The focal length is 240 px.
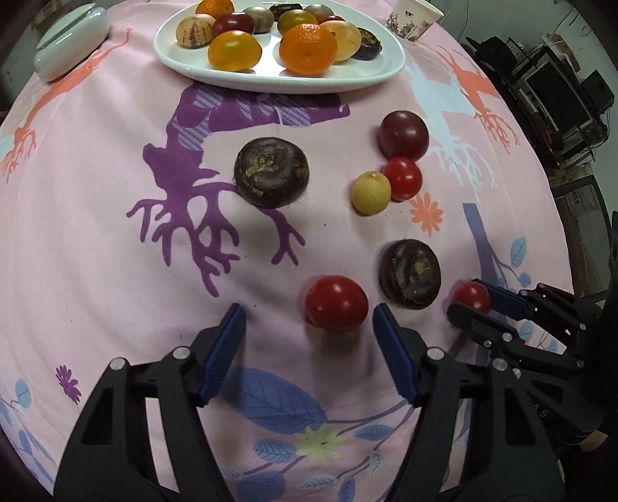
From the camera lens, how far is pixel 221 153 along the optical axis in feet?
0.45

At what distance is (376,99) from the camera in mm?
183

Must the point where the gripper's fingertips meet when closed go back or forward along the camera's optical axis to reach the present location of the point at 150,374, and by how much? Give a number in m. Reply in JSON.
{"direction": "back", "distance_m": 0.068}

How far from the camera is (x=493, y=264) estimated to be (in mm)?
171

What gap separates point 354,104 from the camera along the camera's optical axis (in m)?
0.17

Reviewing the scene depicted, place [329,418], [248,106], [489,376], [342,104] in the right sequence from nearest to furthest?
[489,376], [329,418], [248,106], [342,104]

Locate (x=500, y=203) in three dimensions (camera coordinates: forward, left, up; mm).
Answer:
(191, -205, 46)

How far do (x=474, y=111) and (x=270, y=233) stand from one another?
302 millimetres

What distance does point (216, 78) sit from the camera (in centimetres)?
12.0

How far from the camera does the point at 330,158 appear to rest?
0.15 metres

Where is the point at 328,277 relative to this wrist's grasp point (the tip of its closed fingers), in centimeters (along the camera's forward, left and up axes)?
(-1.0, -1.0, 1.9)

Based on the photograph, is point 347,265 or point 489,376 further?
point 347,265

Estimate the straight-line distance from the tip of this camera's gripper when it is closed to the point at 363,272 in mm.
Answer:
39

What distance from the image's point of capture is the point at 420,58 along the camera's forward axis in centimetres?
22.9

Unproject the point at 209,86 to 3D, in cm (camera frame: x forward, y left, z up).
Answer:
(14.2, 7.7, 12.3)

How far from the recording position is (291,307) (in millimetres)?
127

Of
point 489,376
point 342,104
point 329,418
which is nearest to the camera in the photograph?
point 489,376

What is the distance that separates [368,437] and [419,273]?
0.372ft

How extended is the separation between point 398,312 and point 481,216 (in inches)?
5.25

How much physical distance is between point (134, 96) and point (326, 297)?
0.724 feet

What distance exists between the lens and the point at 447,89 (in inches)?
8.59

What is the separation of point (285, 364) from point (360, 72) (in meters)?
0.25

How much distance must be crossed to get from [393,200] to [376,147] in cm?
4.4

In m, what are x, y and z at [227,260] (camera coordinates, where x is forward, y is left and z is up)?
(0.125, 0.045, -0.008)

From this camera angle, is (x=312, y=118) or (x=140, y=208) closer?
(x=140, y=208)

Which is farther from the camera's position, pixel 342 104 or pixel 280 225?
pixel 342 104

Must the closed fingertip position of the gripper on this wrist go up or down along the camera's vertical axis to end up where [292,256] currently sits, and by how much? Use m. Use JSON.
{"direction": "up", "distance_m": 0.028}
